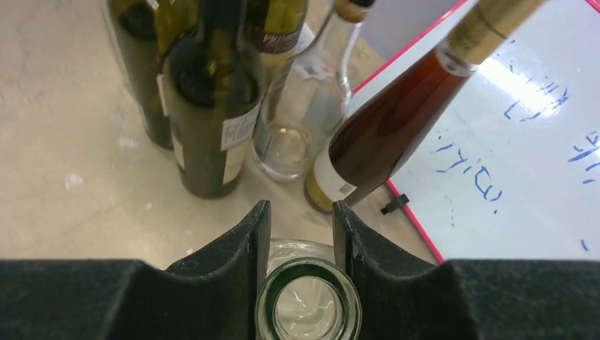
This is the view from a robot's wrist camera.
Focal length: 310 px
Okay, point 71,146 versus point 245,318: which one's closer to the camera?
Point 245,318
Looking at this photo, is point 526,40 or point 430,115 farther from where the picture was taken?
Point 526,40
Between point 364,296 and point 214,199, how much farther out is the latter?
11.7 inches
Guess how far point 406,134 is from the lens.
9.9 inches
